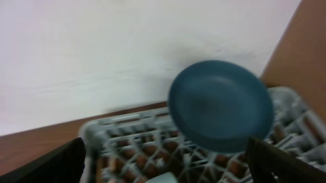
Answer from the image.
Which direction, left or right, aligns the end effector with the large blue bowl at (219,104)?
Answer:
right
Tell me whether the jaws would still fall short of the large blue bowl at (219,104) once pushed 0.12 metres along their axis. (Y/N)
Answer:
Y
